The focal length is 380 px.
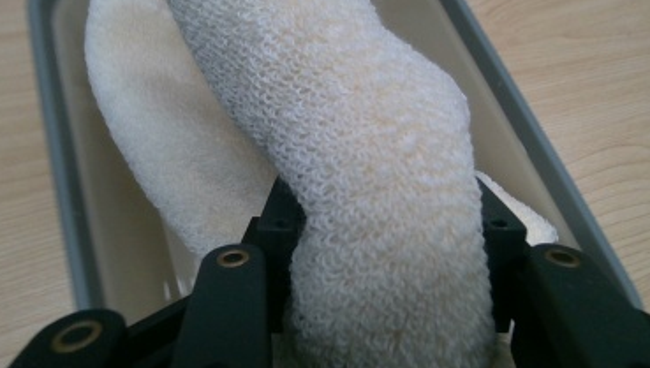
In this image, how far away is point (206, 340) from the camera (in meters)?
0.054

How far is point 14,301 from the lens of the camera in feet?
0.699

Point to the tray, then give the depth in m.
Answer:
(66, 168), 0.145 m

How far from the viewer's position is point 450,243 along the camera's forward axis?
0.073m

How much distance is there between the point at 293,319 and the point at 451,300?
3.1 cm

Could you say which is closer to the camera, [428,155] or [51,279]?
[428,155]

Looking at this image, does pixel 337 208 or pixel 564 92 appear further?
pixel 564 92

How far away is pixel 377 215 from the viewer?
7.4 cm

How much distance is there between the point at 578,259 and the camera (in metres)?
0.071

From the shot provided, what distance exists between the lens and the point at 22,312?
0.212 m

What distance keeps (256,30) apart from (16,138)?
0.236 m

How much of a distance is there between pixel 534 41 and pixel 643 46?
0.094 metres

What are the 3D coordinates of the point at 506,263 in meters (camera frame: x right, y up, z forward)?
(0.037, -0.016, 0.078)

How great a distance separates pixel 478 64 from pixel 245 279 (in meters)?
0.164

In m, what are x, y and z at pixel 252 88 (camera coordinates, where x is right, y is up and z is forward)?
(-0.016, 0.021, 0.086)

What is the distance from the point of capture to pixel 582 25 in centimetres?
30.3

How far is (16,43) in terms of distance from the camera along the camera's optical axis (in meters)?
0.262

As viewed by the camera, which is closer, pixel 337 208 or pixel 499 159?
pixel 337 208
